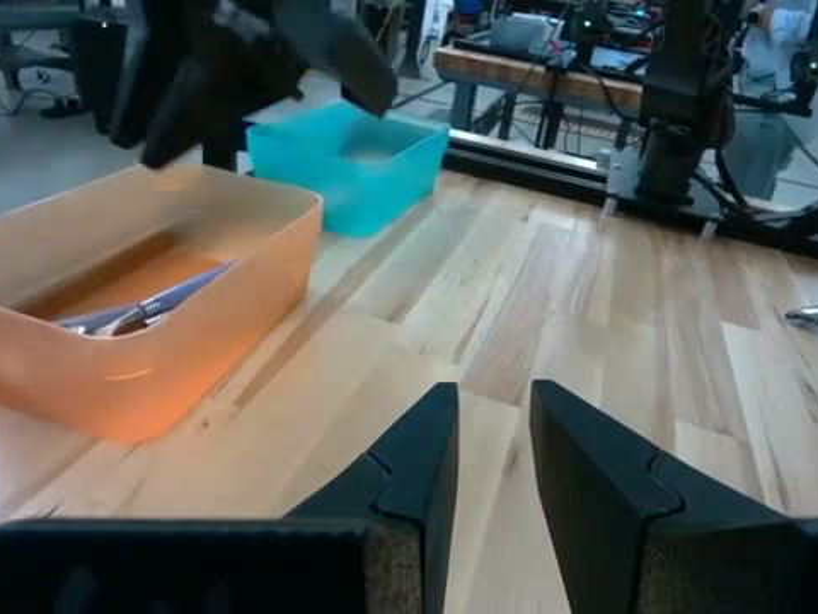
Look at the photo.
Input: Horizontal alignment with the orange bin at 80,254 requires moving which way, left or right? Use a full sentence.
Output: The orange bin at 80,254 lies to the gripper's left.
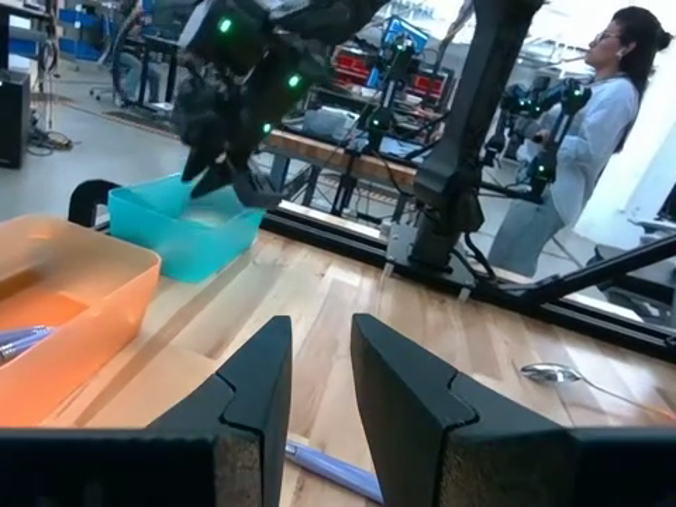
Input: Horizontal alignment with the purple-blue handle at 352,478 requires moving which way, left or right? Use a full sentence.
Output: The purple-blue handle at 352,478 lies to the gripper's right.
